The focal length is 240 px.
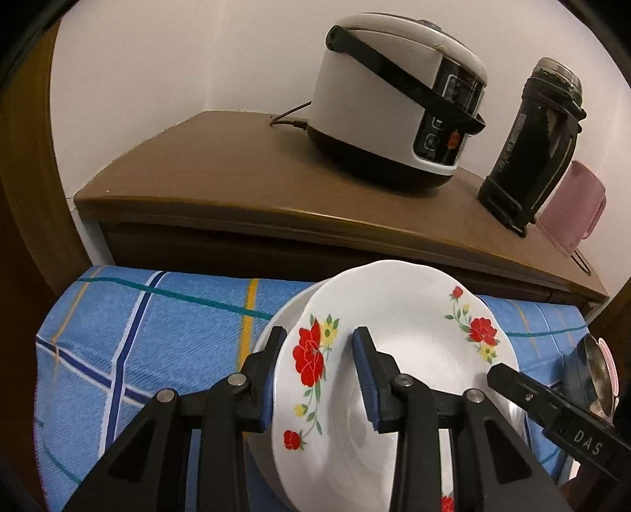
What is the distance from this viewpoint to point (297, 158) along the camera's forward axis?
261 mm

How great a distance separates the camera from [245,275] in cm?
22.3

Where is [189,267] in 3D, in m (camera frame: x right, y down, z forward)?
(-0.124, -0.004, 0.213)

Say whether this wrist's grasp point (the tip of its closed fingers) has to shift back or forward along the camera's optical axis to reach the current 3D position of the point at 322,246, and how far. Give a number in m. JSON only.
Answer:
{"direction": "forward", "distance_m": 0.078}

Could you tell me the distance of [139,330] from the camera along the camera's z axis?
0.125 metres

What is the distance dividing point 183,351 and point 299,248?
4.93 inches

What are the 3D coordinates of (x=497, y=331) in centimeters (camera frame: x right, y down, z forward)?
(13.3, 4.4, 13.8)

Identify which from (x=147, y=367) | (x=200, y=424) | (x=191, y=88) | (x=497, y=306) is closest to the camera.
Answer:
(x=200, y=424)

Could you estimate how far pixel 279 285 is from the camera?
0.614ft

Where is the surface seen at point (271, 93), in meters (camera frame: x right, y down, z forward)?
(-0.100, -0.383, 0.411)

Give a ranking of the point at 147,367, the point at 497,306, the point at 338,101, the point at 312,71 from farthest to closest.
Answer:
the point at 312,71 → the point at 497,306 → the point at 338,101 → the point at 147,367

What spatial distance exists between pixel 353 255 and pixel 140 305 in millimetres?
179

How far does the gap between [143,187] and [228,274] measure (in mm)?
119

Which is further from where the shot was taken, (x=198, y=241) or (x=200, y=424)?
(x=198, y=241)

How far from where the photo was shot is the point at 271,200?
0.605ft

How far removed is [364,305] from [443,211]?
7.79 inches

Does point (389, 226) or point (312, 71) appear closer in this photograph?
point (389, 226)

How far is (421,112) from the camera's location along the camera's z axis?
17.7cm

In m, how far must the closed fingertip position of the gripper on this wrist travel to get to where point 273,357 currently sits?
0.045

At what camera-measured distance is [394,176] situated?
24.1 centimetres

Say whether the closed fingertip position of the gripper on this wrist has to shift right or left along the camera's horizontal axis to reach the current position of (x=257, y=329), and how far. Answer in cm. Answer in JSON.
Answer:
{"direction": "left", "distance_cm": 3.9}

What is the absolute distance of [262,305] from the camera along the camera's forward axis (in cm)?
16.7

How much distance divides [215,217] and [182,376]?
0.398 ft

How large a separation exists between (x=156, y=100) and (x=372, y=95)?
305 mm

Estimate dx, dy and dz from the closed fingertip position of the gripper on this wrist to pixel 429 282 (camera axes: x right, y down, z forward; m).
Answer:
(0.072, -0.028, 0.014)

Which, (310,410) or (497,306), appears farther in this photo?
(497,306)

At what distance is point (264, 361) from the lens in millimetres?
86
